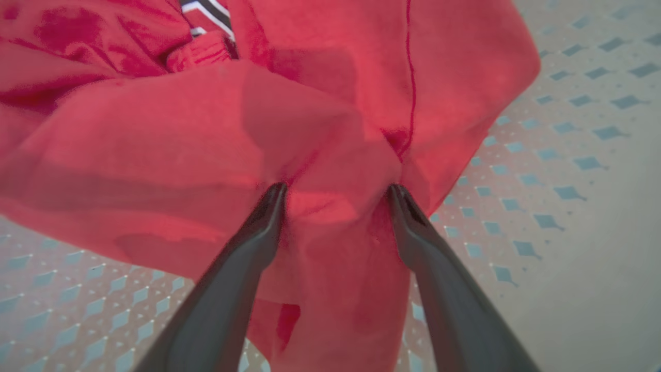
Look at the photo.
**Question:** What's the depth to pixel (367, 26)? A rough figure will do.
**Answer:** I'd say 9 centimetres.

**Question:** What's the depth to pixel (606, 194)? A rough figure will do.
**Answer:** I'd say 8 centimetres.

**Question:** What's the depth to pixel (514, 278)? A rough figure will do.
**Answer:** I'd say 9 centimetres.

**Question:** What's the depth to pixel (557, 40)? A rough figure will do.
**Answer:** I'd say 11 centimetres.

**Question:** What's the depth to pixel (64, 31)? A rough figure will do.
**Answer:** I'd say 8 centimetres.

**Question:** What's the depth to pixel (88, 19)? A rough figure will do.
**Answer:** I'd say 8 centimetres.

